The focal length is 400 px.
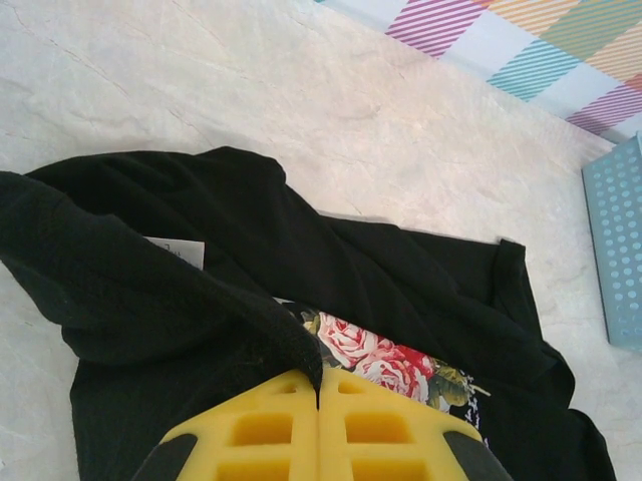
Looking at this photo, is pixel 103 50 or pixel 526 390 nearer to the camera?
pixel 103 50

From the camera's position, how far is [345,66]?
1.453 ft

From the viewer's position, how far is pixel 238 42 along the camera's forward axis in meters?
0.39

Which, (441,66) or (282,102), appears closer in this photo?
(282,102)

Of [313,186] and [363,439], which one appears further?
[313,186]

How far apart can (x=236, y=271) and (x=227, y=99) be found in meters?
0.17

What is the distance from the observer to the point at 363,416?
71 millimetres

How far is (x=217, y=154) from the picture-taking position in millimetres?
322

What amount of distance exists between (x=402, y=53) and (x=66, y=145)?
394 millimetres

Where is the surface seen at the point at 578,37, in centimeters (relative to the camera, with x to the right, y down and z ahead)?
(33.2, -25.8, 49.2)

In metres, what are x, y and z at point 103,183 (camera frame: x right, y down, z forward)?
(-0.144, -0.039, 0.266)

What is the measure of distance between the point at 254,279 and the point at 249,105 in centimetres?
17.6

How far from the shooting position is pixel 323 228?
0.34 m

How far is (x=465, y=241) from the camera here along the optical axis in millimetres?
434

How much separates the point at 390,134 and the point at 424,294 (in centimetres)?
18.5

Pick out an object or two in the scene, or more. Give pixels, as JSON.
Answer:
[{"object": "small white label", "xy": [176, 251]}]

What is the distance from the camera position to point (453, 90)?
51.5cm

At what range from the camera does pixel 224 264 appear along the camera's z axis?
28.6cm
